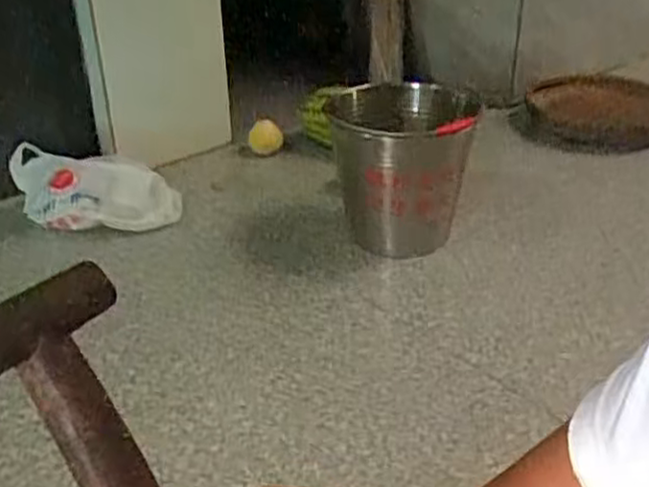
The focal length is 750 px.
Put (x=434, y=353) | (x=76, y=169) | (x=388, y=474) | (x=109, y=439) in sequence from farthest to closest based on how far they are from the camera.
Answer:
(x=76, y=169)
(x=434, y=353)
(x=388, y=474)
(x=109, y=439)

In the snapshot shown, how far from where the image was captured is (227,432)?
1.099 metres

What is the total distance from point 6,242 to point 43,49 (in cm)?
43.9

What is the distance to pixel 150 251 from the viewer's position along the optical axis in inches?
56.20

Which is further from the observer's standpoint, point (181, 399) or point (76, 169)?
point (76, 169)

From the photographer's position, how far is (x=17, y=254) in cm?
136.9

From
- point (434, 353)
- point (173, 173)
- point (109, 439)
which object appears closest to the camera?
point (109, 439)

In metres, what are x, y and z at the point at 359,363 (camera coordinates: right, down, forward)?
(0.057, 0.200, 1.235)

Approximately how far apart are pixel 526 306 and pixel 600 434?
112.4 cm

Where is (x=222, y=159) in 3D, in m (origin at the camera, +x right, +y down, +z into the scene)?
(-0.240, -0.198, 1.777)

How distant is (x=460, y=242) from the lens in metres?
1.548

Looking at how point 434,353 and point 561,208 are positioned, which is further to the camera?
point 561,208

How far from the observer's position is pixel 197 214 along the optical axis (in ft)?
5.083

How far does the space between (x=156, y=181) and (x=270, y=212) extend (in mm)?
255

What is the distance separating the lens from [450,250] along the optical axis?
151.0cm

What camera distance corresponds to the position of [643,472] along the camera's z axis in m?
0.299

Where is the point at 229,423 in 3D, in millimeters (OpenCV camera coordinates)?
(-140, 266, 1113)

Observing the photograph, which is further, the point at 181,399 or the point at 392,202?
the point at 392,202

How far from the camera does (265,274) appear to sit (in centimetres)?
143.4

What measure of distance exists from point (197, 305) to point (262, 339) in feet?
0.507

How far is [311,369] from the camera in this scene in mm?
1219

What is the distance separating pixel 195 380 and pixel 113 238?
379 mm

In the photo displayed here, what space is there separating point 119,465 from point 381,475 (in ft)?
2.331
